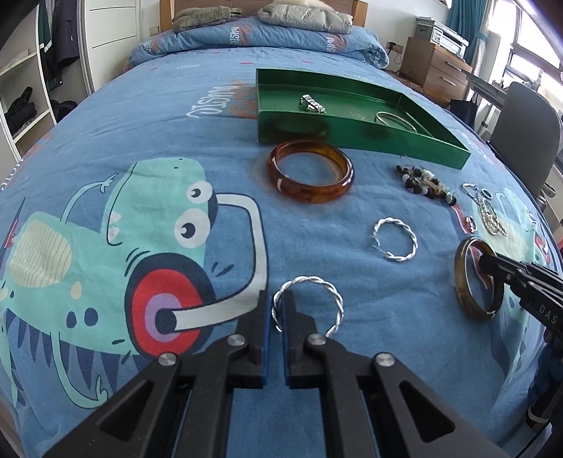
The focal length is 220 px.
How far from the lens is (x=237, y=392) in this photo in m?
0.091

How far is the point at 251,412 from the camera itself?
8.5 centimetres

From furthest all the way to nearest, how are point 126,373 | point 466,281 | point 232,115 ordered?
point 232,115 → point 466,281 → point 126,373

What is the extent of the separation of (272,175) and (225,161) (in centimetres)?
4.8

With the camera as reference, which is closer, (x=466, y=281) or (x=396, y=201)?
(x=466, y=281)

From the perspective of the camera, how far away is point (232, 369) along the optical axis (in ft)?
0.200

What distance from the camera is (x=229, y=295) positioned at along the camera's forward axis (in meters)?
0.124

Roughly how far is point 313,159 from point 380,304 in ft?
0.462

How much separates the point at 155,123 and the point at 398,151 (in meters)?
0.307

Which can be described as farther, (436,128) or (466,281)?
(436,128)

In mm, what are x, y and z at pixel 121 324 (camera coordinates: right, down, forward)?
(-99, 58, 102)

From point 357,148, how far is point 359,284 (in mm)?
153

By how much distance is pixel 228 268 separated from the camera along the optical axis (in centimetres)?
13.5

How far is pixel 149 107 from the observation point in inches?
11.03

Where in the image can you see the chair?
[526,134]

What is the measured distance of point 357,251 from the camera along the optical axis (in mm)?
149

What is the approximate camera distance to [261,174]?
185mm

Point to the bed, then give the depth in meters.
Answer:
(170, 138), 0.213 meters

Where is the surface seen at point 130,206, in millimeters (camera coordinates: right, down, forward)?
(-126, -20, 155)
